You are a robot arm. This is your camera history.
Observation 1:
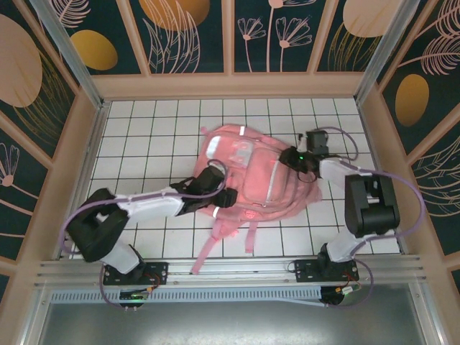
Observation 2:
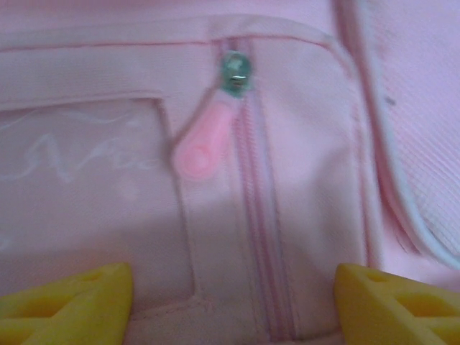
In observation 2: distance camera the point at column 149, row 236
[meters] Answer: 0.093 m
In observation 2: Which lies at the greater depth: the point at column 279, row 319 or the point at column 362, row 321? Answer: The point at column 279, row 319
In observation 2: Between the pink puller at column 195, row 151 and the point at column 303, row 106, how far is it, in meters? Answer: 0.040 m
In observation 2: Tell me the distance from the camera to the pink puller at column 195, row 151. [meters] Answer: 0.089 m
